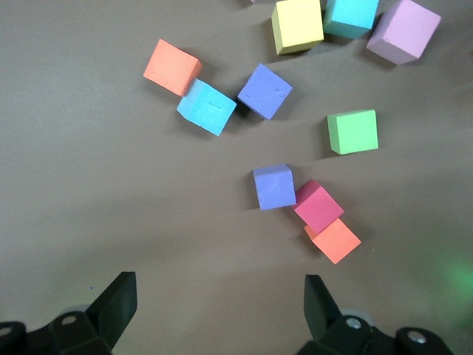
### Quick one: tapping the orange block at (171, 68) to move it farther from the purple cube at (264, 92). right or left side, as seen in the image?
right

### To tow the orange block at (171, 68) over to the purple cube at (264, 92), which way should the robot drag it, left or right?
right

